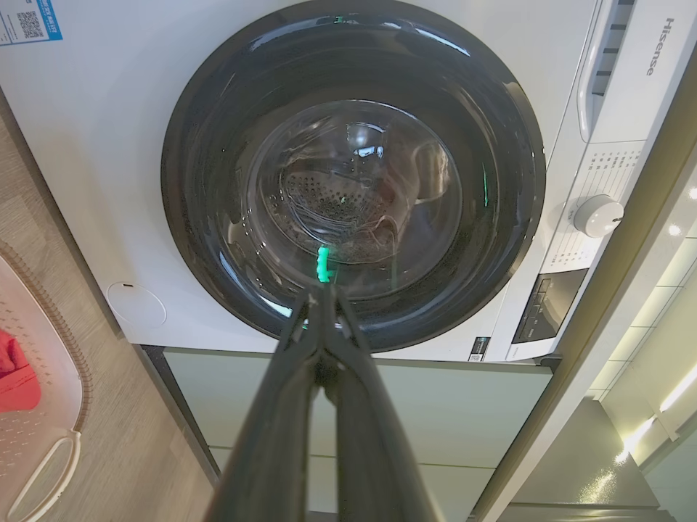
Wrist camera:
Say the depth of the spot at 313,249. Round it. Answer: 54 centimeters
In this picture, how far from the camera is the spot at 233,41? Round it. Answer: 35 centimeters
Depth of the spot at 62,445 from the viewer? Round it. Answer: 40 centimeters
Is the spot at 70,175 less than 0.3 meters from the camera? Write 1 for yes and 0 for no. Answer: 0
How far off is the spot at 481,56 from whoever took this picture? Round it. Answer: 33 centimeters
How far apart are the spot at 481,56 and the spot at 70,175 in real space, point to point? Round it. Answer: 55 centimeters
